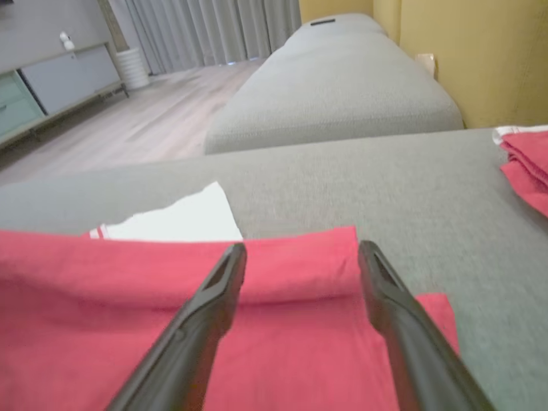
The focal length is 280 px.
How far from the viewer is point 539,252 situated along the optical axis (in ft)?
0.566

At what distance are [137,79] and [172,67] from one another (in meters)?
0.831

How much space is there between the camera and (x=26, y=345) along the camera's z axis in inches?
6.95

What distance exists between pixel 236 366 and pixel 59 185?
431 mm

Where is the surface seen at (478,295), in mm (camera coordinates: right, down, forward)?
(126, 55, 158)

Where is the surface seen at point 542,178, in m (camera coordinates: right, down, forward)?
(0.200, -0.021, 0.191)

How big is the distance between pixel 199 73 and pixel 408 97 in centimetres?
330.4

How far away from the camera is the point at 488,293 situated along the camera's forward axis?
15.8 centimetres

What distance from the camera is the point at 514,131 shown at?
242 millimetres

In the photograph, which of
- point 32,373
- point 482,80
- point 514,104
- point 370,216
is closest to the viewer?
point 32,373

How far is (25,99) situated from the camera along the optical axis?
200.1 centimetres

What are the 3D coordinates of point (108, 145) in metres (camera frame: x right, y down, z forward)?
(-1.013, -0.362, 1.822)

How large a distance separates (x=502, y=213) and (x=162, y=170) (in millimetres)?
389

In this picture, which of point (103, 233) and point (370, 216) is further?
point (103, 233)

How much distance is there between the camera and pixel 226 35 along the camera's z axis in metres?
3.513

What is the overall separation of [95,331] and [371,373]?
6.67 inches

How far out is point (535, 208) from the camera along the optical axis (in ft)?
0.614

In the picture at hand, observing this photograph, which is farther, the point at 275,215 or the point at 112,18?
the point at 112,18

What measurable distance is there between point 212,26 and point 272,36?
71.6 cm

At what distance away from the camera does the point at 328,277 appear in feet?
0.526

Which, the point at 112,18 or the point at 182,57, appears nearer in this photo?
the point at 112,18

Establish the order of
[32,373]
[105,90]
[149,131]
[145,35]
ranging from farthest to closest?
1. [145,35]
2. [105,90]
3. [149,131]
4. [32,373]

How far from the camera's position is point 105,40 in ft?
8.892
